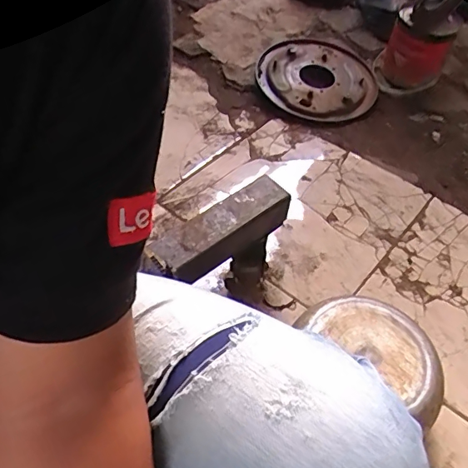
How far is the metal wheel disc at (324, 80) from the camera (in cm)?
117.7
